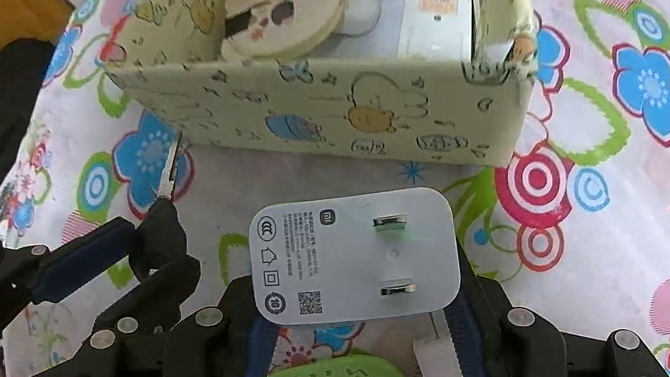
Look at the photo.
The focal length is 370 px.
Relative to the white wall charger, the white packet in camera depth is farther.
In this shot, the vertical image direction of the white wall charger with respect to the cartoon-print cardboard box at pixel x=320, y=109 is down.
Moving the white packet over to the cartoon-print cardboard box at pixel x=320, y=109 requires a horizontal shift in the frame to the left.
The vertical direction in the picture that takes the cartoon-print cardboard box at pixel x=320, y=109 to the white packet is up.
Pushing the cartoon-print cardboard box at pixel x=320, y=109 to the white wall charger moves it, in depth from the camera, closer
